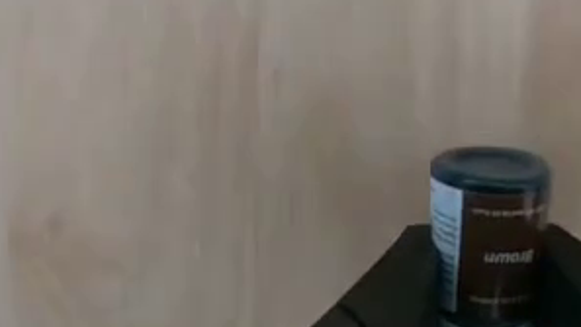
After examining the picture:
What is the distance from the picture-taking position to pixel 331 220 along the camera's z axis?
0.119 metres

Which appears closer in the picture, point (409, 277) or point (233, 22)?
point (409, 277)

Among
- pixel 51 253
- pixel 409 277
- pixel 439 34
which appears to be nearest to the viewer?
pixel 409 277

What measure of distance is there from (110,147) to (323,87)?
4.0 cm

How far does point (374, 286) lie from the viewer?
0.080 meters

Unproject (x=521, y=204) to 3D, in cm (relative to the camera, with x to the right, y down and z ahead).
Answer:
(3.2, 0.6, 8.5)

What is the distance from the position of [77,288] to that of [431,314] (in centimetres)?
7.9

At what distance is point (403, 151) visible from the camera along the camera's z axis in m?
0.113

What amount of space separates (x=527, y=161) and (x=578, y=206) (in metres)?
0.025

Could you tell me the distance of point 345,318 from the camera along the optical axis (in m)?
0.072

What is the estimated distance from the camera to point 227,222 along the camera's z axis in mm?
123

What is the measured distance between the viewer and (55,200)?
128 millimetres

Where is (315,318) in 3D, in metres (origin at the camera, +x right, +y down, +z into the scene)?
(0.005, 0.030, 0.125)

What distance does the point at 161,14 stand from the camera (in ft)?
0.380

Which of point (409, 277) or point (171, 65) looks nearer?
point (409, 277)

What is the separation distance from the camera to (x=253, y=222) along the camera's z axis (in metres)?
0.122

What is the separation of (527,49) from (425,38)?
0.018 metres

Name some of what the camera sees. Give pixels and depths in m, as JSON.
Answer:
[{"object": "small dark-labelled dropper bottle", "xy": [484, 267], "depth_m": 0.089}, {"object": "worktop", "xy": [83, 81], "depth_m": 0.121}]
